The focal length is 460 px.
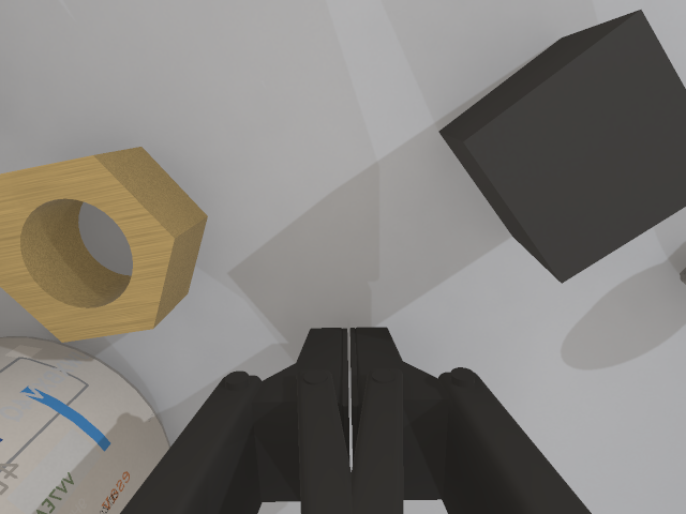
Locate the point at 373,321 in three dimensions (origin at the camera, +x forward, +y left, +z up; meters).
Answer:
(0.121, -0.008, -0.017)

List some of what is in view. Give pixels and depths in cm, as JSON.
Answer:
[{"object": "nut", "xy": [63, 261], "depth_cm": 11.1}, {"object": "cube", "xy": [581, 145], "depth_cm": 7.5}]

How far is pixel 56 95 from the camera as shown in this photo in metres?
0.11

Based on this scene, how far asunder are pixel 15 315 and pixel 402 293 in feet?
0.35

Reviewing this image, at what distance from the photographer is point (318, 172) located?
0.11 m

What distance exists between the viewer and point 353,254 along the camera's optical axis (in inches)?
4.56

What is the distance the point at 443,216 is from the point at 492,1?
0.05 meters

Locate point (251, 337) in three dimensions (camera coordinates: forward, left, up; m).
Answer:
(0.125, 0.025, -0.022)

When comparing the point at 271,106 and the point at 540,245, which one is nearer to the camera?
the point at 540,245

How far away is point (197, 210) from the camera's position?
11.2 cm

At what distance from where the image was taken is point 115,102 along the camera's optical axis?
0.11 meters

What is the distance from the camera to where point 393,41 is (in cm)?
10.0

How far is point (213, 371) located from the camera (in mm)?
129

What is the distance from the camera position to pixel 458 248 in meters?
0.11

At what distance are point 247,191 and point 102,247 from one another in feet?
0.14

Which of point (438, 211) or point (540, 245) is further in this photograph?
point (438, 211)
